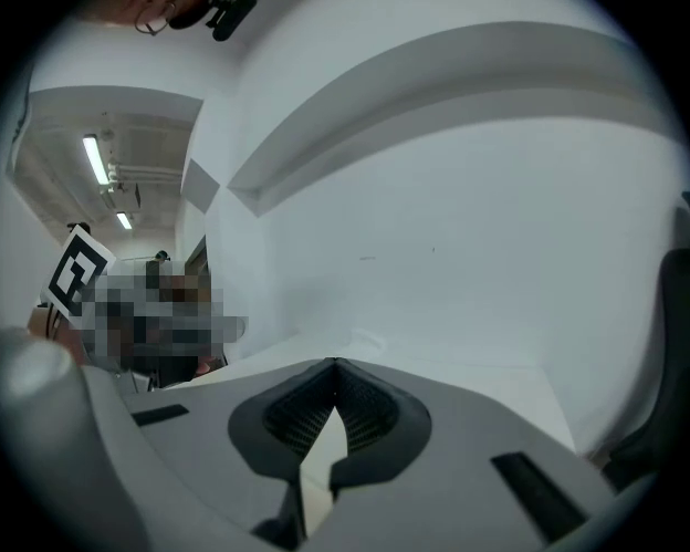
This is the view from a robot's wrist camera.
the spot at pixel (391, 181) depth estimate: 15 in
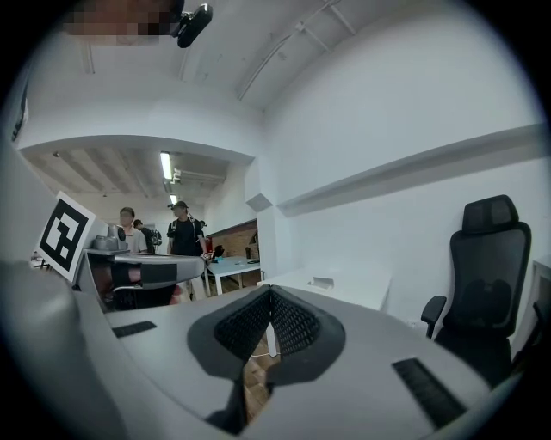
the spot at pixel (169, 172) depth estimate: 98 in
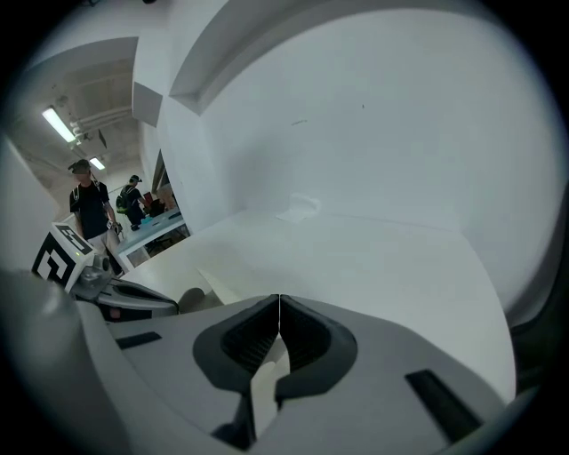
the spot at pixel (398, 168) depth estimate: 9 in
